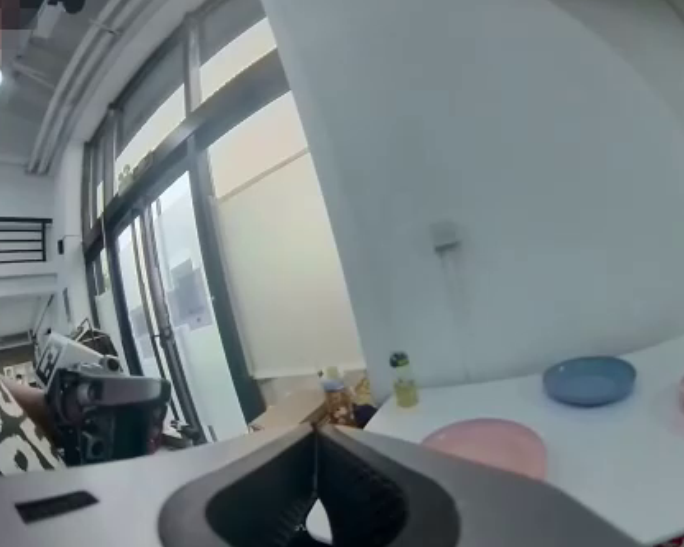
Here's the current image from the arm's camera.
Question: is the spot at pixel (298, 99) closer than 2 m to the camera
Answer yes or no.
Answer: Yes.

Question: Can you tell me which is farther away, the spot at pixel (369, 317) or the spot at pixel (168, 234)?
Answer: I'd go with the spot at pixel (168, 234).

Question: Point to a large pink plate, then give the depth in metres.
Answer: (489, 444), 0.4 m

